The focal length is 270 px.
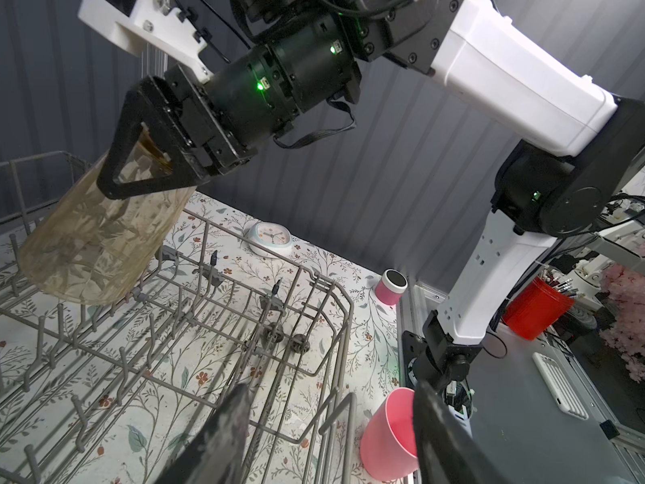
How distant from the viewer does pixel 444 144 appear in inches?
23.59

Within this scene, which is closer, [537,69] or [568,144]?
[537,69]

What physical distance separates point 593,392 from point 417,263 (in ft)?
1.796

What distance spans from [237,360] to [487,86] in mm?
433

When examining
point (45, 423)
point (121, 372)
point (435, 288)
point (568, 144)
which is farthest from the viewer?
point (435, 288)

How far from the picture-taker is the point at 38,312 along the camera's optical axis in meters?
0.382

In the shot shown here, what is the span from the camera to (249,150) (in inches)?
9.21

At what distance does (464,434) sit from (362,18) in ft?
0.715

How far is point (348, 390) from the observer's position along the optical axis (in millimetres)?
452

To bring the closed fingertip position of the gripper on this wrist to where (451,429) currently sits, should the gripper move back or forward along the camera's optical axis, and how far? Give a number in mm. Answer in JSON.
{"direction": "back", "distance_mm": 25}

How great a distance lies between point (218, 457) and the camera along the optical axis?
6.9cm

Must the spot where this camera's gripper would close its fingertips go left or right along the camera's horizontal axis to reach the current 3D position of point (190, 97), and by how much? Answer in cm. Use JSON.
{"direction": "left", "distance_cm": 8.8}

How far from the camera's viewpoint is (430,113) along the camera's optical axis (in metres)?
0.577

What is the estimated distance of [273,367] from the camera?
0.439 meters

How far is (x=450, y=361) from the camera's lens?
0.434 m

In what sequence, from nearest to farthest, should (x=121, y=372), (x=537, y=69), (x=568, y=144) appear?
(x=537, y=69), (x=568, y=144), (x=121, y=372)

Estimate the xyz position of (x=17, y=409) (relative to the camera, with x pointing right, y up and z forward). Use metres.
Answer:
(-0.328, -0.169, 0.302)

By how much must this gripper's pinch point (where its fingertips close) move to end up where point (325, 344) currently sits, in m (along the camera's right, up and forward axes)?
(0.005, -0.128, 0.413)

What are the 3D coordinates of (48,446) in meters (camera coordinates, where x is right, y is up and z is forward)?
(-0.283, -0.198, 0.289)

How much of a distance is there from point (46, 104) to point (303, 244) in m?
0.537

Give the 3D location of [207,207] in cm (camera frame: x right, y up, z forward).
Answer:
(-29.0, 8.1, 69.5)

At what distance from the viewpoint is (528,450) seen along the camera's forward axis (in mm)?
482

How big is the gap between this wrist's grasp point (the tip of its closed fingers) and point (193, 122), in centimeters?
17.8

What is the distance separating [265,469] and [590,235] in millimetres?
804

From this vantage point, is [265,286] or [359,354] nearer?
[359,354]

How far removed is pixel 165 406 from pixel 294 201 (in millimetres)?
505

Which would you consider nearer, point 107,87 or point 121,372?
point 121,372
